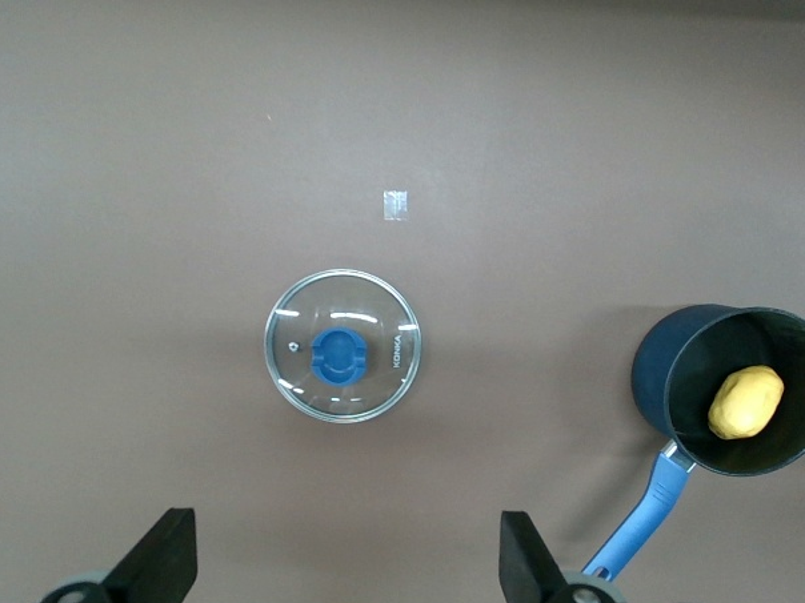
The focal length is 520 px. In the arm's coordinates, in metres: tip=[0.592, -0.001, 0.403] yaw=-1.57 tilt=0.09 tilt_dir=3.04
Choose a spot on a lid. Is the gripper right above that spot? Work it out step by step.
Lid: at (341, 332)
Spot straight below the gripper: (376, 317)
Offset right in the picture ≈ -0.033 m
Offset up in the picture ≈ -0.006 m
Picture right, in the arm's axes = (cos(yaw), sin(yaw)) = (cos(-1.57), sin(-1.57)) = (0.001, -1.000)
Picture up, in the arm's axes = (-sin(yaw), cos(yaw)) = (1.000, 0.001)
Move = offset right × picture right + offset up × picture up = -0.033 × (0.001, -1.000) + (-0.006) × (1.000, 0.001) = (-0.006, 0.033) m
Target = tip + move = (0.592, -0.001) + (-0.006, 0.033) = (0.586, 0.032) m
Length of the move = √((-0.006)² + 0.033²) = 0.034 m
Lined up (within 0.02 m)? 0.034 ≥ 0.02, so no
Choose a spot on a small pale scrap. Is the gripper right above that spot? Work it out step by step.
Small pale scrap: at (395, 199)
Spot straight below the gripper: (376, 317)
Offset right in the picture ≈ 0.023 m
Offset up in the picture ≈ 0.126 m
Picture right, in the arm's axes = (cos(yaw), sin(yaw)) = (cos(-1.57), sin(-1.57)) = (0.001, -1.000)
Picture up, in the arm's axes = (-sin(yaw), cos(yaw)) = (1.000, 0.001)
Move = offset right × picture right + offset up × picture up = 0.023 × (0.001, -1.000) + 0.126 × (1.000, 0.001) = (0.126, -0.023) m
Target = tip + move = (0.592, -0.001) + (0.126, -0.023) = (0.718, -0.024) m
Length of the move = √(0.126² + (-0.023)²) = 0.128 m
Lined up (within 0.02 m)? 0.128 ≥ 0.02, so no
